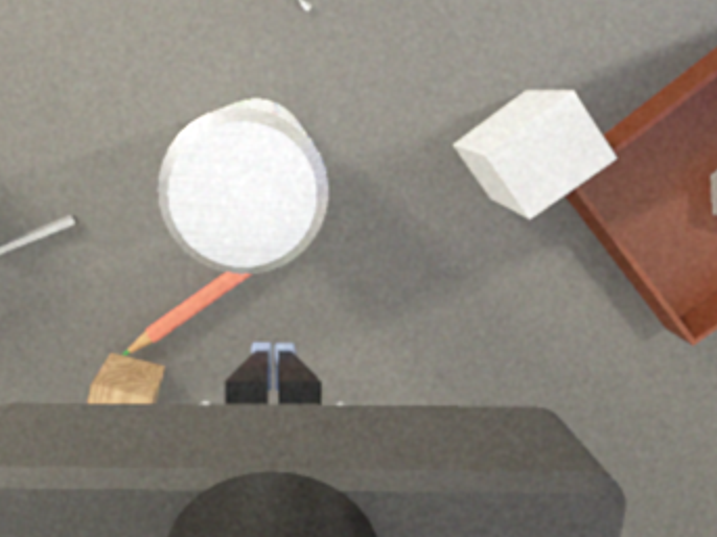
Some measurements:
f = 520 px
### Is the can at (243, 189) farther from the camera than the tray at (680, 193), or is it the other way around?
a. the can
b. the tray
b

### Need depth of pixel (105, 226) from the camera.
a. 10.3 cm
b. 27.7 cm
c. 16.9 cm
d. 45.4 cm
b

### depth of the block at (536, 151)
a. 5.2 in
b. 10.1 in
b

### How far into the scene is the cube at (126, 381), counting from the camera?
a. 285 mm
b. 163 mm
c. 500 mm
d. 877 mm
a

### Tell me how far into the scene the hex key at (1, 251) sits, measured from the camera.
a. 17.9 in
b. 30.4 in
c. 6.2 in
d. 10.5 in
d

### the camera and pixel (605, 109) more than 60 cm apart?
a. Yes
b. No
b

